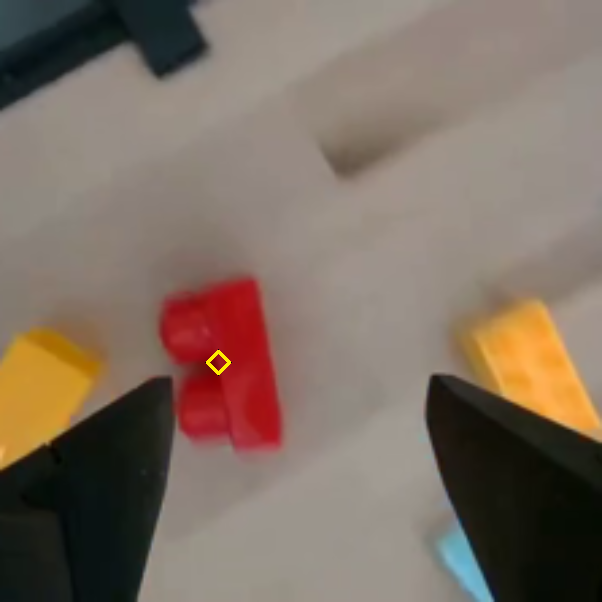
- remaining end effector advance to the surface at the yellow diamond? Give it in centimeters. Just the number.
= 8.2
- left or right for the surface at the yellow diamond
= left
